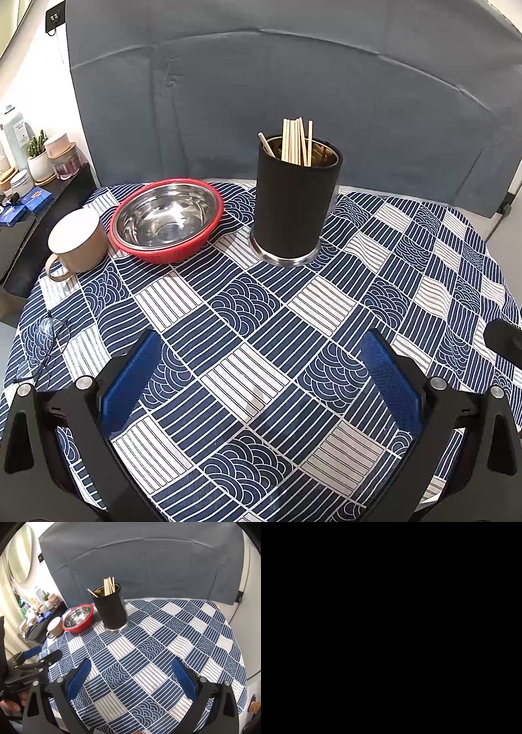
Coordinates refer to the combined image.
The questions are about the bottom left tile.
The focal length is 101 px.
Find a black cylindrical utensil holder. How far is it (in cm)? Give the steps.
Pixel: (112, 610)
Endpoints: (98, 612), (124, 605)
Apparent span = sqrt((124 - 98)^2 + (612 - 605)^2) = 27 px
Actual span ≈ 9.8 cm
Depth = focal length * actual span / apparent span = 101 * 9.8 / 27 = 36.7 cm
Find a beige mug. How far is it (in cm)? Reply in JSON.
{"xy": [54, 626], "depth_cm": 40.9}
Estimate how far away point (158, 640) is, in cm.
34.4
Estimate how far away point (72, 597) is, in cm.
56.5
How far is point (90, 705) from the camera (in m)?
0.227
